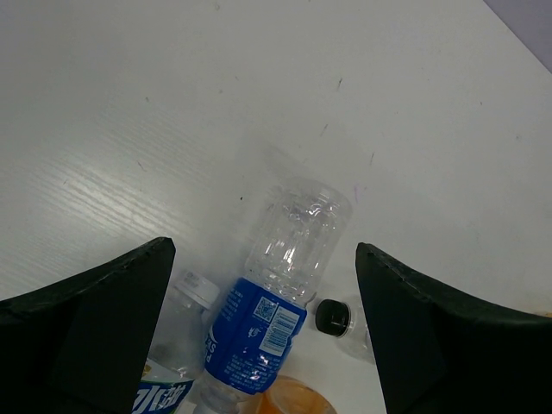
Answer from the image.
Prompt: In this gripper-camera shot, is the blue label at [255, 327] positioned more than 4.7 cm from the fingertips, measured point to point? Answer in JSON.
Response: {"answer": true}

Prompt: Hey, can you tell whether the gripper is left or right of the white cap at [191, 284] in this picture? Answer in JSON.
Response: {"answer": "right"}

